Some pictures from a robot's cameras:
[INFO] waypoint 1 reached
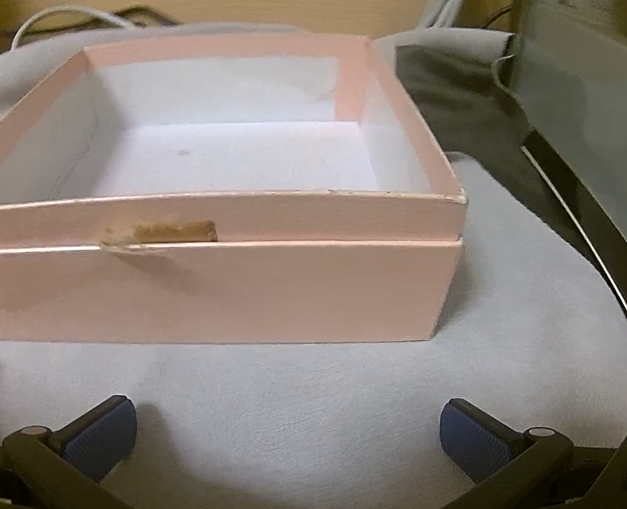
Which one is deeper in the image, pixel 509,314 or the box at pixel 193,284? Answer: pixel 509,314
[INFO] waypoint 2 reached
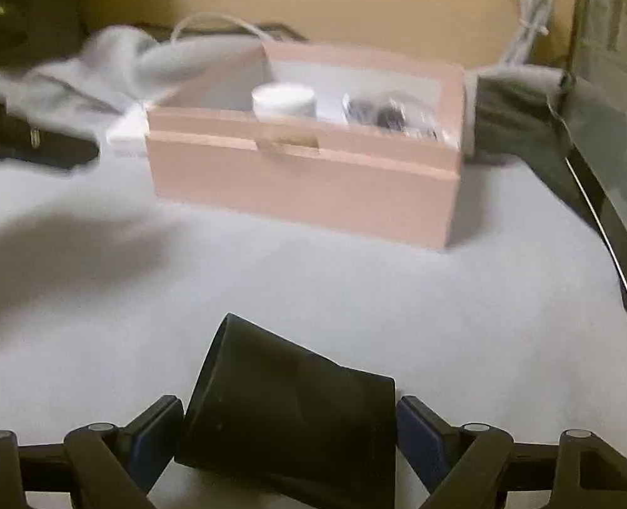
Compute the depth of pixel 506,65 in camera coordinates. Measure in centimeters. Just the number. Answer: 44.1
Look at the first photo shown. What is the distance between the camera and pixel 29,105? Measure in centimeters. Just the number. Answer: 21.4
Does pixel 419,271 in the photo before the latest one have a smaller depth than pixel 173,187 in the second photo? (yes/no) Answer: Yes.
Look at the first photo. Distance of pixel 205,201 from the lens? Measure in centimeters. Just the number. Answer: 14.0
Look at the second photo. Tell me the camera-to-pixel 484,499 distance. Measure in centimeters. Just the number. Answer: 6.5
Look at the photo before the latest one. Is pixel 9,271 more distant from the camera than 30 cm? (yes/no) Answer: No.
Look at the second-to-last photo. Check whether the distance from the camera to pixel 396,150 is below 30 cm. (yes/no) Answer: Yes.
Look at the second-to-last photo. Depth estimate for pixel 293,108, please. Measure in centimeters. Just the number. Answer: 31.7
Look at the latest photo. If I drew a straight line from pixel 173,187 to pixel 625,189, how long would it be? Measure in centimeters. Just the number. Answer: 30.3
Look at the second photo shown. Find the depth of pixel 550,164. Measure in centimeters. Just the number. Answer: 37.9
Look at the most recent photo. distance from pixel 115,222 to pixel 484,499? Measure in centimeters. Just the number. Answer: 28.4
